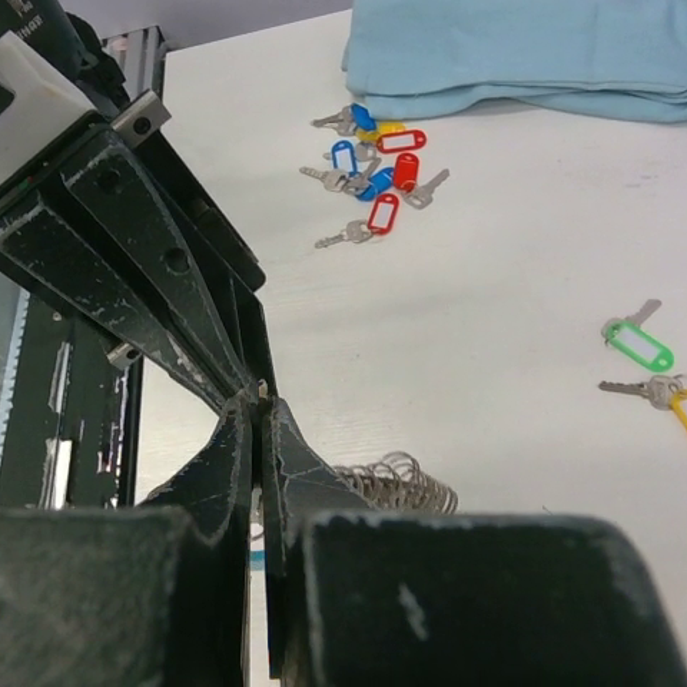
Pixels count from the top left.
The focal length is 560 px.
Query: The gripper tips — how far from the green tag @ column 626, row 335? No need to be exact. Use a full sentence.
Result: The Euclidean distance from the gripper fingertips to the green tag @ column 626, row 335 is 39 centimeters.
